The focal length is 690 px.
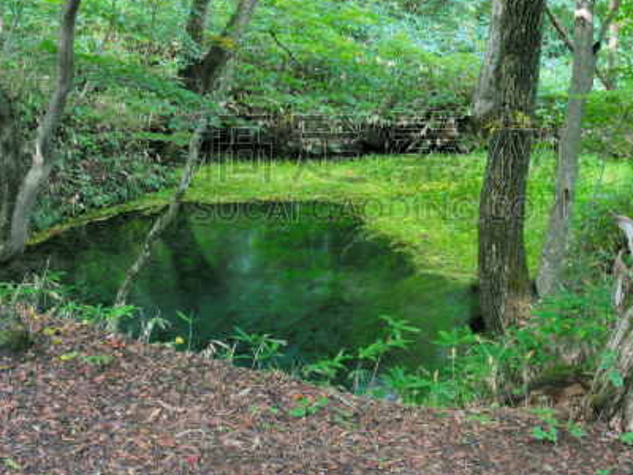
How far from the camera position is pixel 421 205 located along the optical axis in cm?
954

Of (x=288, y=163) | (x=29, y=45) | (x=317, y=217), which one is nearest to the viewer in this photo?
(x=29, y=45)

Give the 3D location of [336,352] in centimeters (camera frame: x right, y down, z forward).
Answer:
(18, 92, 580)

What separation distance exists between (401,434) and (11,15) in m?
6.23

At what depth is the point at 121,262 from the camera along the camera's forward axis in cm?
729

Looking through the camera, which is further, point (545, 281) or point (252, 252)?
point (252, 252)

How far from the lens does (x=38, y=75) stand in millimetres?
8181

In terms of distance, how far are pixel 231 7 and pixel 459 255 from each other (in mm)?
6698

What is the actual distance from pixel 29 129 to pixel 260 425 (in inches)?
229

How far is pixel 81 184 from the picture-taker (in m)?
8.54

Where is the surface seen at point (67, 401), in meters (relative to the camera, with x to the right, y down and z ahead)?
(-1.04, 0.68, 3.13)

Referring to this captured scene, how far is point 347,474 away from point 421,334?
3324mm

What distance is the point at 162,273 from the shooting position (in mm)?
7405

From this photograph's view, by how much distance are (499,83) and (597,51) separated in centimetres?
83

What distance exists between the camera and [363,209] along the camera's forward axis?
9.54 metres

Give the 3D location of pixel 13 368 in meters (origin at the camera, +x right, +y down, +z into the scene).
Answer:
(-1.31, 0.56, 3.23)

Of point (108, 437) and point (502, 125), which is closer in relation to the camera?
point (108, 437)

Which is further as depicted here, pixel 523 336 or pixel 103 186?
pixel 103 186

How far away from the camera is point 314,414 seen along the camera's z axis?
133 inches

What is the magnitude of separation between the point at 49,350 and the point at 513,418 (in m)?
2.22

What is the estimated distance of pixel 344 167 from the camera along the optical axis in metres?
11.3

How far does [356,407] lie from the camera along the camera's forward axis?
354cm

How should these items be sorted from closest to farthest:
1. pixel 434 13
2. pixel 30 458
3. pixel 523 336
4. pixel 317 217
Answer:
pixel 30 458 < pixel 523 336 < pixel 317 217 < pixel 434 13
